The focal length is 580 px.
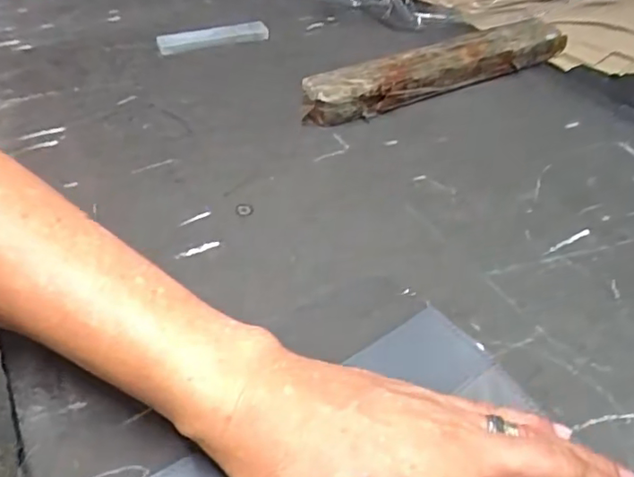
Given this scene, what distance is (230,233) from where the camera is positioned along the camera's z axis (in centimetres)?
38.0

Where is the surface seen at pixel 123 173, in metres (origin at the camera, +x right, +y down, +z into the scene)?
(-0.144, -0.048, 0.428)

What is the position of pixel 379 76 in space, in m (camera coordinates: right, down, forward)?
(0.053, -0.137, 0.488)

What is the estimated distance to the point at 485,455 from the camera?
228 mm

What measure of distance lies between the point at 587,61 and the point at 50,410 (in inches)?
23.19

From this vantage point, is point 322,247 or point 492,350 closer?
point 492,350

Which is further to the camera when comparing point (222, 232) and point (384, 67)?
point (384, 67)

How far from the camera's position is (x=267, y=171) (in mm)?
436

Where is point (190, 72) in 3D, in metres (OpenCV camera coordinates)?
(-0.119, -0.156, 0.541)

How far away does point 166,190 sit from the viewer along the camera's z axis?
41.3 cm

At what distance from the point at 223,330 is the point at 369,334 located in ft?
0.32

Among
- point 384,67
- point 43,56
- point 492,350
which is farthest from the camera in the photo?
point 43,56

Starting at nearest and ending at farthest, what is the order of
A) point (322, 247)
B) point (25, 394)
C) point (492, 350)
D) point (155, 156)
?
point (25, 394)
point (492, 350)
point (322, 247)
point (155, 156)

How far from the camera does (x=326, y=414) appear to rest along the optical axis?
23.0cm

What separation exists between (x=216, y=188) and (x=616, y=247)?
27.5 centimetres

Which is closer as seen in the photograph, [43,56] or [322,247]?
[322,247]

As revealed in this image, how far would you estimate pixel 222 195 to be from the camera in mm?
407

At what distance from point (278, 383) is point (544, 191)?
28.2cm

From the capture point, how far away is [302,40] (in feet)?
2.04

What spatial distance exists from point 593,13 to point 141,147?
56.8 centimetres

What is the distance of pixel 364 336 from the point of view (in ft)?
1.04

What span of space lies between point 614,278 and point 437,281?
11.3 cm

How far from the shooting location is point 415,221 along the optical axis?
1.314ft
